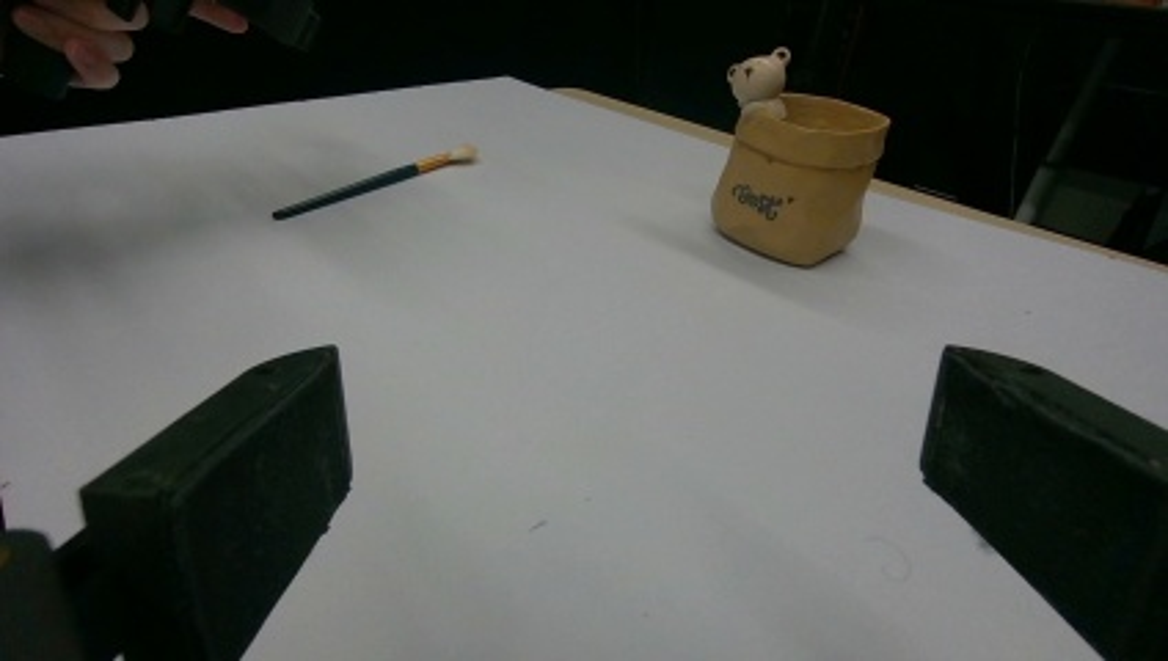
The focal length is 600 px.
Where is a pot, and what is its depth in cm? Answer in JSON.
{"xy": [800, 172], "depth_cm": 30.9}
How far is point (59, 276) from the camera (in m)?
0.295
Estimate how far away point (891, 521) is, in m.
0.192
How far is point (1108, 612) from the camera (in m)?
0.064
